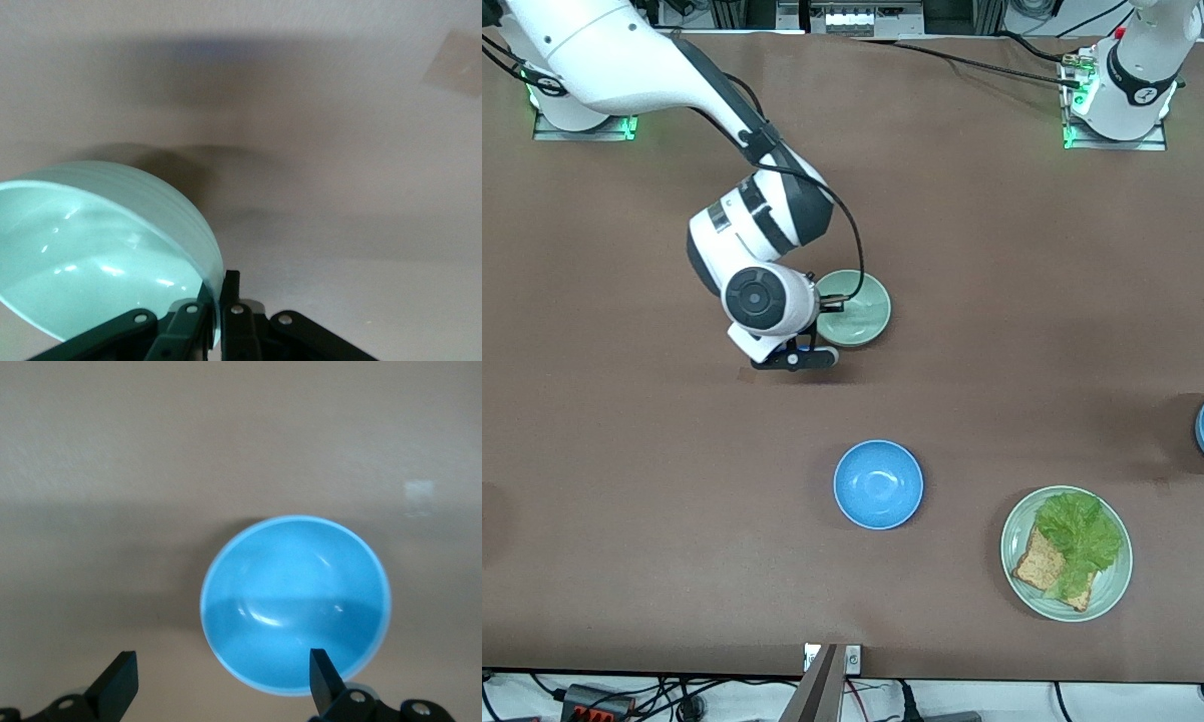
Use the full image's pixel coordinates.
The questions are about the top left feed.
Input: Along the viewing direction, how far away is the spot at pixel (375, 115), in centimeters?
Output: 15.2 centimeters
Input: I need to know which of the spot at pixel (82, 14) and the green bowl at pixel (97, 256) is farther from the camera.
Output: the green bowl at pixel (97, 256)
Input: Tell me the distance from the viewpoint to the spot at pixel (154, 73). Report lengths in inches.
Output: 6.0 inches
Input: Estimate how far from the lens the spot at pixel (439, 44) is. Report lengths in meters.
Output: 0.133 meters
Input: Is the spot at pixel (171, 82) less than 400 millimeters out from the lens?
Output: yes
